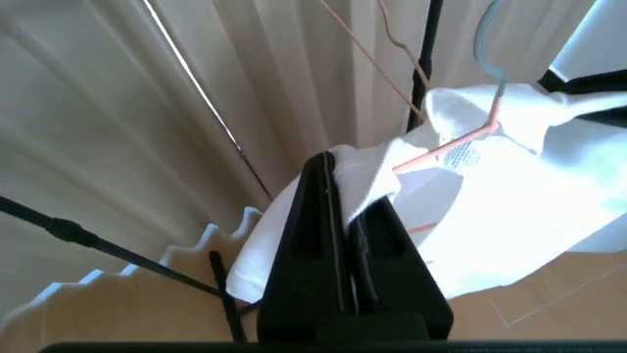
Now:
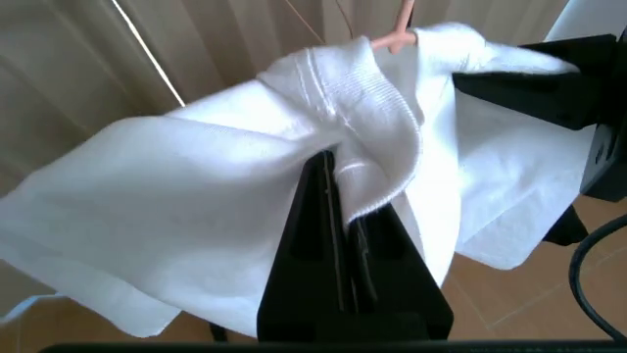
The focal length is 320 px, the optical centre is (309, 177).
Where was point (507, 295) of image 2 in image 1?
[529, 293]
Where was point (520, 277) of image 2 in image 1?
[542, 278]
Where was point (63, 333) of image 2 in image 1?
[85, 319]
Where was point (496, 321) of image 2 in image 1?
[516, 319]
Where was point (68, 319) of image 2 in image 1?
[90, 305]
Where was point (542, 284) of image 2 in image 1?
[566, 283]
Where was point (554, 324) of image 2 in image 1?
[578, 324]
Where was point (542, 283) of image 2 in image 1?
[566, 282]
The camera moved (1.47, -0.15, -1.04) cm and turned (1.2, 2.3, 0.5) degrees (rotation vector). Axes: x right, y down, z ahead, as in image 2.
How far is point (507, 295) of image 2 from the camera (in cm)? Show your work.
Same point in image 1: (529, 293)
Lens distortion: small
Corrected for the turn = (529, 293) rotated by (-1.2, -2.3, -0.5) degrees = (513, 296)
Shift in x = 513 - 507 = 6 px, too small to triangulate
Depth by eye ≈ 113.8 cm
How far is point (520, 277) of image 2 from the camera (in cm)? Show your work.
Same point in image 1: (542, 278)
Lens distortion: small
Corrected for the turn = (542, 278) rotated by (-1.2, -2.3, -0.5) degrees = (525, 281)
Shift in x = 525 - 520 = 5 px, too small to triangulate
Depth by eye ≈ 116.0 cm
